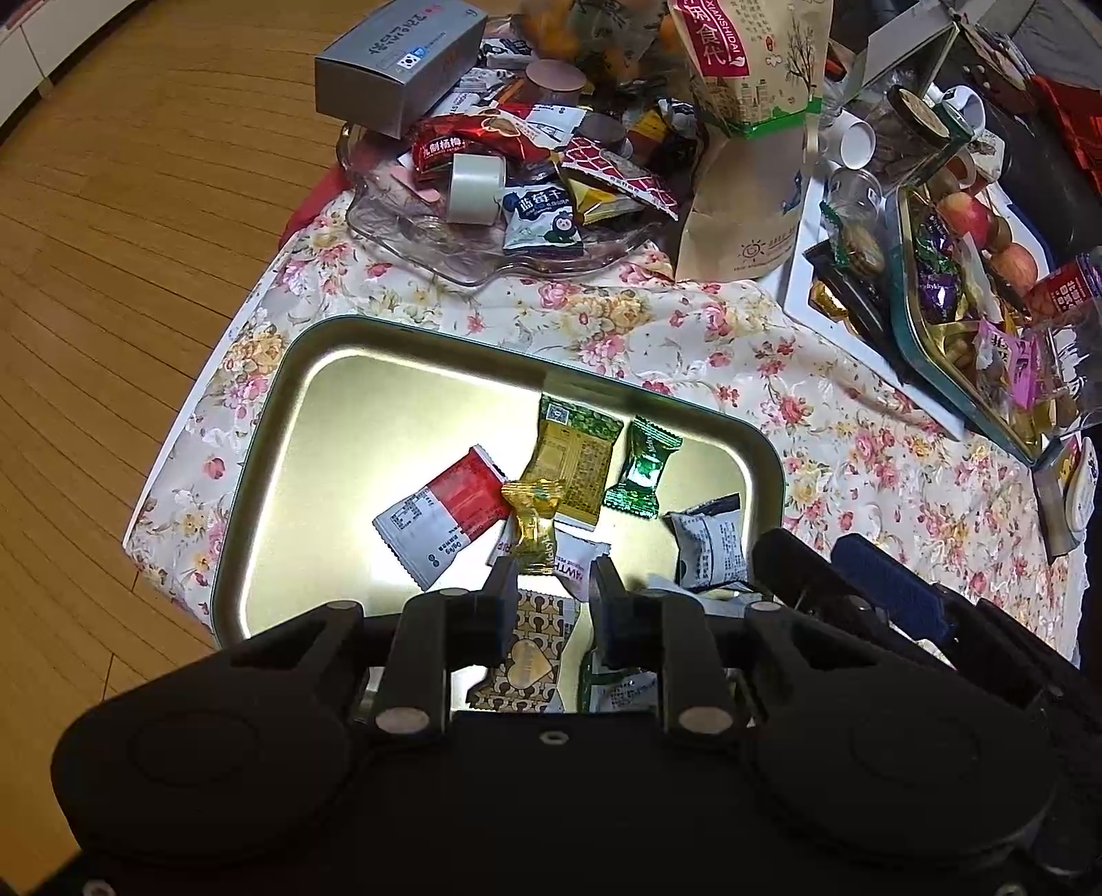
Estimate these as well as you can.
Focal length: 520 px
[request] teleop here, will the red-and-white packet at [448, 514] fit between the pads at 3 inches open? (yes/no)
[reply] yes
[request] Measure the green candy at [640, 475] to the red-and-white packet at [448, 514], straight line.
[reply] 4 inches
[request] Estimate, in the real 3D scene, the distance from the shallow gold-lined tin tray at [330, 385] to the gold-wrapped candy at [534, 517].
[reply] 6 inches
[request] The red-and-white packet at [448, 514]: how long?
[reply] 3 inches
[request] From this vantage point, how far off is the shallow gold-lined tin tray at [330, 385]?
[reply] 11 inches
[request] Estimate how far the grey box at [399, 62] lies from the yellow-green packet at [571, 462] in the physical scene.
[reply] 11 inches
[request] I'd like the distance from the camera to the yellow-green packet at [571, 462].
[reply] 12 inches
